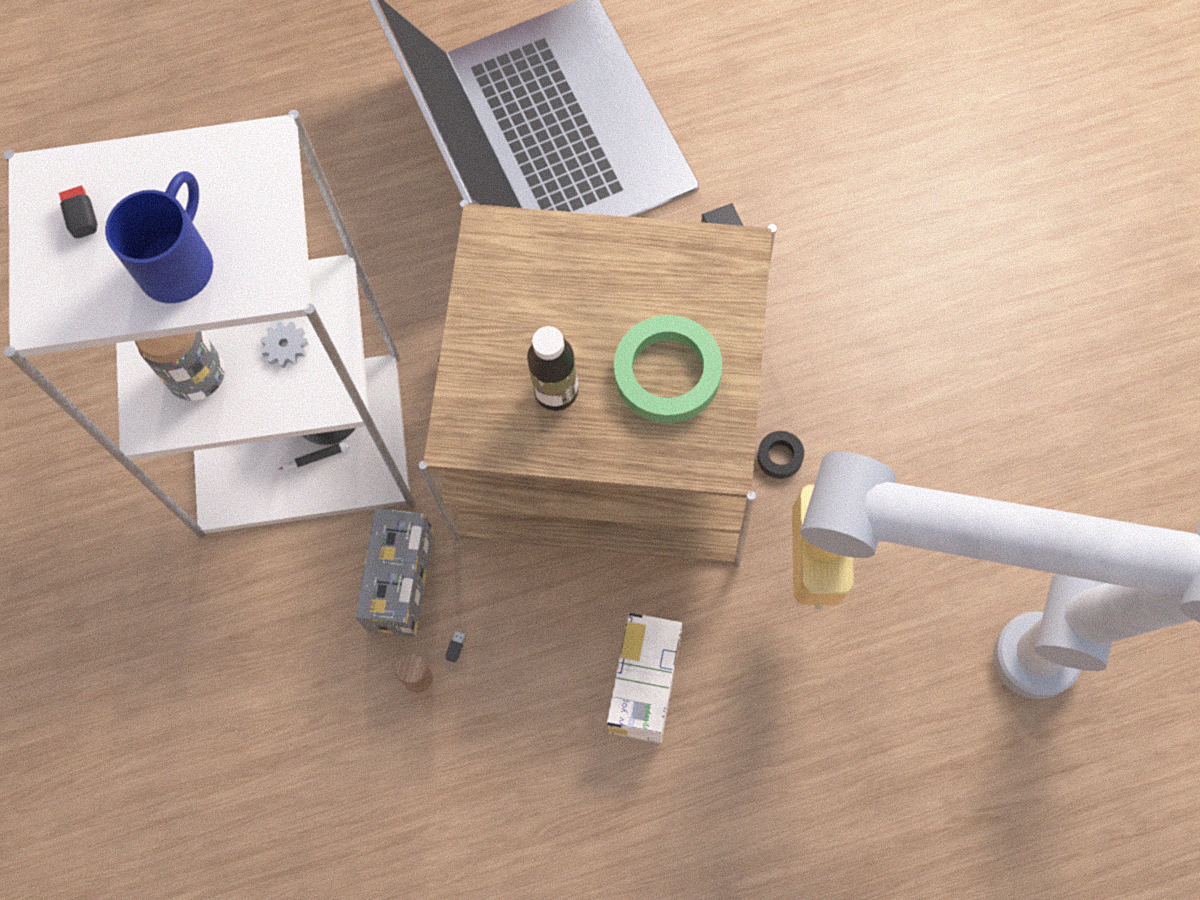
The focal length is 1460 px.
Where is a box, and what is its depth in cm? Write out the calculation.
Position in the image: (395, 572)
Endpoints: (384, 633), (404, 511)
Size in the image = sqrt((404 - 384)**2 + (633 - 511)**2) = 124 px
Real size ~ 14.5 cm
Depth = focal length * real size / size in the image = 1460 * 14.5 / 124 = 170.7 cm
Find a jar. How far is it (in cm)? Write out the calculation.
Position in the image: (184, 364)
Endpoints: (159, 377), (209, 340)
Size in the image = sqrt((209 - 159)**2 + (377 - 340)**2) = 62 px
Real size ~ 6.2 cm
Depth = focal length * real size / size in the image = 1460 * 6.2 / 62 = 146.0 cm
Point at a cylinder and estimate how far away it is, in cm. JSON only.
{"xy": [413, 672], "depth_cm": 167.5}
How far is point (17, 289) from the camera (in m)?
1.288
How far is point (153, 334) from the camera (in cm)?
127.7
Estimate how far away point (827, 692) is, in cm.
171.4
